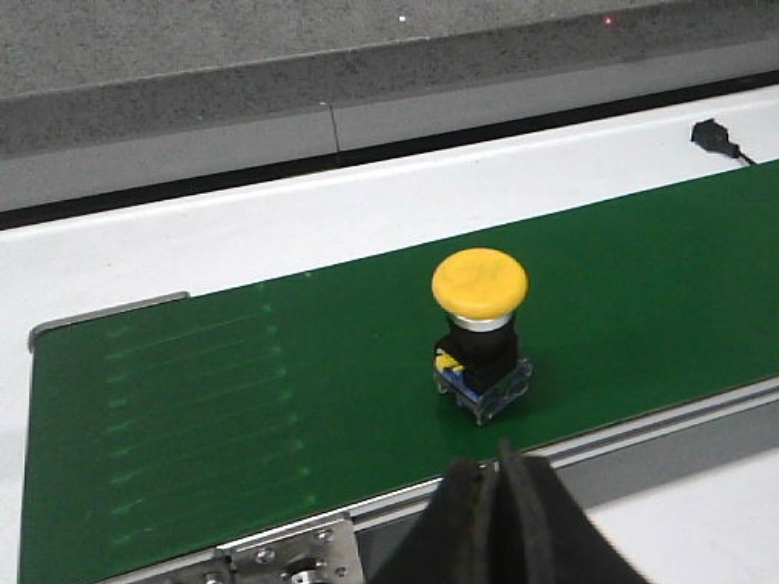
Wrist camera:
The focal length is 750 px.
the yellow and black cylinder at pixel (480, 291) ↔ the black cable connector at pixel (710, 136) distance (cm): 37.7
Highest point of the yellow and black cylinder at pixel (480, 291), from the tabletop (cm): 14.9
